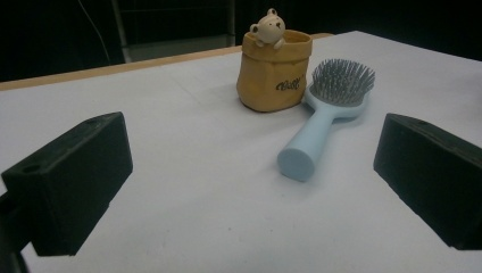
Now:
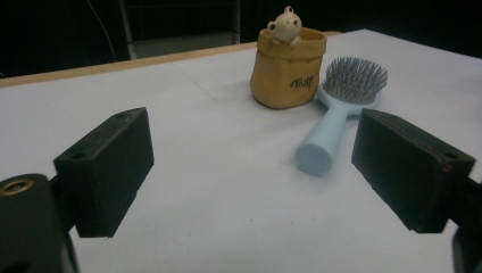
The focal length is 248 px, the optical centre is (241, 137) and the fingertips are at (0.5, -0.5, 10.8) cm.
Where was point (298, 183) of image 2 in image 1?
[280, 189]
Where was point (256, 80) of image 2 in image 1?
[241, 83]
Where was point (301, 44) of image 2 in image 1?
[286, 47]
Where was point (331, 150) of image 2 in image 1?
[313, 155]
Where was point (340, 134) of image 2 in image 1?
[325, 138]
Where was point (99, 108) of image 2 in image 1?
[81, 114]
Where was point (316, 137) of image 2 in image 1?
[299, 141]
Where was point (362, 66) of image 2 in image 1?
[349, 68]
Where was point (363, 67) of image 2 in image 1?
[350, 69]
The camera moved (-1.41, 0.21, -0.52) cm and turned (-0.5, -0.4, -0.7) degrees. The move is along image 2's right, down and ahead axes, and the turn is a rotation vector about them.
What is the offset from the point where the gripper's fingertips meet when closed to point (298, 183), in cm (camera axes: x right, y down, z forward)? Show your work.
Same point in image 1: (280, 189)
Lens distortion: small
Without the rotation = (280, 189) rotated by (0.5, 0.4, 0.7) degrees = (281, 187)
Shift in x = 281 - 298 = -17 px
Pixels from centre = 281 - 241 = 40 px
Depth = (focal length · move right - pixels from centre · move ahead) / shift = (248 · (-1.41) - 40 · (-0.52)) / (-17) = (-349.68 - (-20.8)) / (-17) = -328.88 / (-17) = 19.3 cm
Right of the camera = (x - centre x) · depth / focal length = (298 - 241) · 19.3 / 248 = 4.4 cm
Down from the camera = (y - centre y) · depth / focal length = (183 - 137) · 19.3 / 248 = 3.6 cm
From the fingertips = (right, down, depth) - fingertips = (4.4, 3.6, 19.3) - (0.5, -0.5, 10.8) = (3.9, 4.1, 8.5) cm
Would the fingertips close on that exact spot? no
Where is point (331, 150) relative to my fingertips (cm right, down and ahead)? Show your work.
Same point in image 1: (313, 155)
Lens distortion: small
Without the rotation = (313, 155) rotated by (0.5, 0.4, 0.7) degrees = (315, 154)
Shift in x = 315 - 331 = -16 px
Pixels from centre = 315 - 241 = 74 px
Depth = (focal length · move right - pixels from centre · move ahead) / shift = (248 · (-1.41) - 74 · (-0.52)) / (-16) = (-349.68 - (-38.48)) / (-16) = -311.2 / (-16) = 19.4 cm
Right of the camera = (x - centre x) · depth / focal length = (331 - 241) · 19.4 / 248 = 7.0 cm
Down from the camera = (y - centre y) · depth / focal length = (150 - 137) · 19.4 / 248 = 1.0 cm
From the fingertips = (right, down, depth) - fingertips = (7.0, 1.0, 19.4) - (0.5, -0.5, 10.8) = (6.5, 1.5, 8.6) cm
Would the fingertips close on that exact spot? no
